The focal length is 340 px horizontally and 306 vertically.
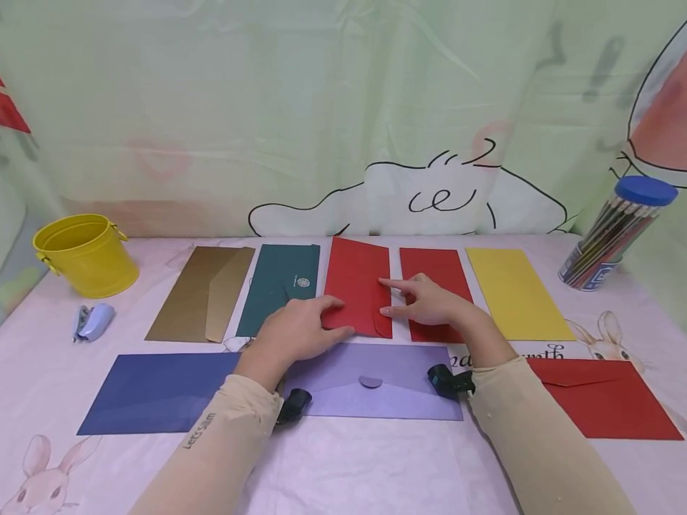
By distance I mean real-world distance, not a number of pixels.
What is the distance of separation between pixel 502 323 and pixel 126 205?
0.65m

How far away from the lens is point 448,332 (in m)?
0.50

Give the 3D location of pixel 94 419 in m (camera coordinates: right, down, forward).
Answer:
(-0.288, 0.207, 0.399)

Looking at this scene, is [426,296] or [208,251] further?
[208,251]

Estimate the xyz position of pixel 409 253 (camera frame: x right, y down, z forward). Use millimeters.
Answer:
(122, -8, 633)

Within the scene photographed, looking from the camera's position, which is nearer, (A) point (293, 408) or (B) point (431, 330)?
(A) point (293, 408)

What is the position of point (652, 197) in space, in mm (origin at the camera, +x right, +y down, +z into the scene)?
(401, -86, 439)

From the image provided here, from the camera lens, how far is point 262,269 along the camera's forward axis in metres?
0.59

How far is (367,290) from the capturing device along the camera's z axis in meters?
0.55

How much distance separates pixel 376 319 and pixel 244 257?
10.55 inches

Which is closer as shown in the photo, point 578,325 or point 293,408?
point 293,408

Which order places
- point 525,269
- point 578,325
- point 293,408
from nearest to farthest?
1. point 293,408
2. point 578,325
3. point 525,269

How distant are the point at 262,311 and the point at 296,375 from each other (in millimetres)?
127

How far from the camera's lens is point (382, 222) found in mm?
672

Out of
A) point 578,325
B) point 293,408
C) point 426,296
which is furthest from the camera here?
point 578,325

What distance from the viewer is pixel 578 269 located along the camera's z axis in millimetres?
560

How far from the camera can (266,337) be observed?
1.286ft

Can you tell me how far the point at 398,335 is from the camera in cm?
49.6

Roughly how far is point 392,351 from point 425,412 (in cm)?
9.5

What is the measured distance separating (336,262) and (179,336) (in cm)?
26.8

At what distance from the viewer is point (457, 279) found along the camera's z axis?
23.08 inches

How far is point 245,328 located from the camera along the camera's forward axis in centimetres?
50.8

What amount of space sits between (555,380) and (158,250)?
2.189 feet
